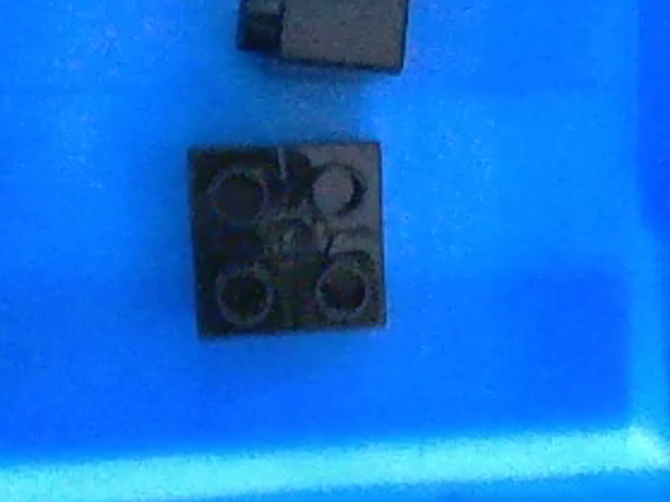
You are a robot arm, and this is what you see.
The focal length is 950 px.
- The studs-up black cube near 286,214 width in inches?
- 1.2 inches
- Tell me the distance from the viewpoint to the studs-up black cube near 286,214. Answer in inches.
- 6.1 inches
